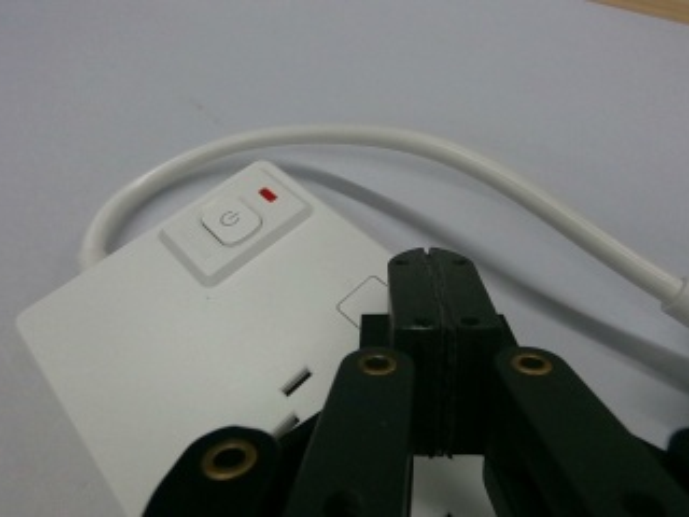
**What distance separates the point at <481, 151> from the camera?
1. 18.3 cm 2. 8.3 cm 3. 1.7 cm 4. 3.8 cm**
1

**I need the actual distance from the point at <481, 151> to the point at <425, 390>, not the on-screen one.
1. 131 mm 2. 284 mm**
1

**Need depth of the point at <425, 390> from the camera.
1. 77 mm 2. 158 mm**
1

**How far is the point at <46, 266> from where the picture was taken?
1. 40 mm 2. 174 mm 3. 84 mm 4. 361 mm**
2

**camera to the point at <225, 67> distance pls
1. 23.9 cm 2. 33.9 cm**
1

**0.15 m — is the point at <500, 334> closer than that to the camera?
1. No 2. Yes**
2

